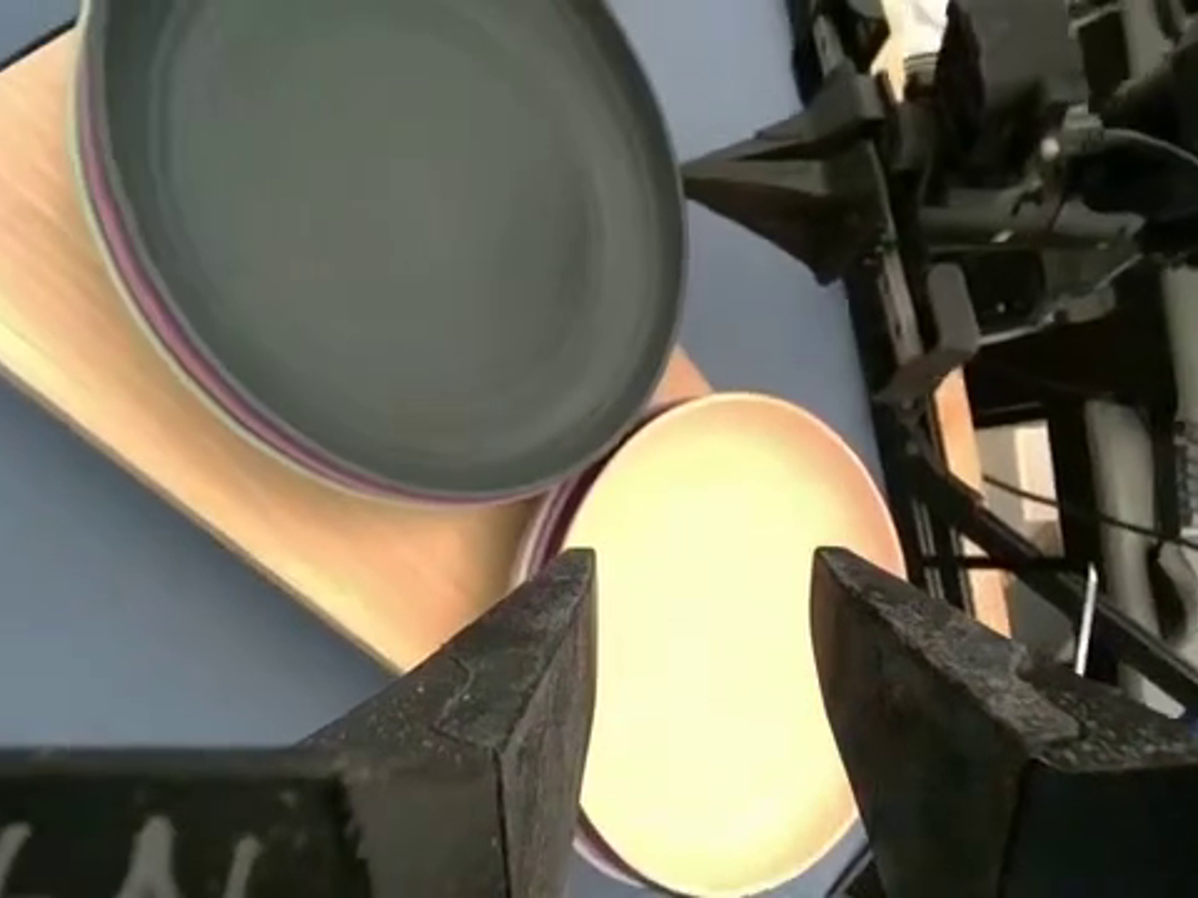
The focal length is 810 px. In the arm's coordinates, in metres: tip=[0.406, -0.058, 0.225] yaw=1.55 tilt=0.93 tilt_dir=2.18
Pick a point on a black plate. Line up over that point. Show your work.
Black plate: at (388, 160)
Spot straight below the gripper: (155, 581)
Error right in the picture ≈ 0.036 m
Error up in the picture ≈ 0.135 m
Picture right, in the arm's axes = (cos(yaw), sin(yaw)) = (cos(1.55), sin(1.55)) = (0.021, 1.000)
Picture up, in the arm's axes = (-sin(yaw), cos(yaw)) = (-1.000, 0.021)
Move = error right × picture right + error up × picture up = 0.036 × (0.021, 1.000) + 0.135 × (-1.000, 0.021) = (-0.134, 0.039) m
Target = tip + move = (0.406, -0.058) + (-0.134, 0.039) = (0.272, -0.019) m
Distance to move = √((-0.134)² + 0.039²) = 0.140 m
Lined up already (within 0.02 m)? 0.140 ≥ 0.02, so no
